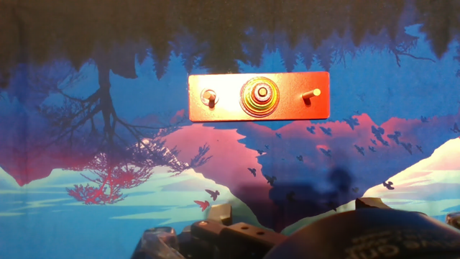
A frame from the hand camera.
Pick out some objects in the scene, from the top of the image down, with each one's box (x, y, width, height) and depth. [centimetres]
red rectangular block: [188, 72, 142, 50]; 39.3 cm
stacked ring: [240, 77, 40, 40]; 35.6 cm

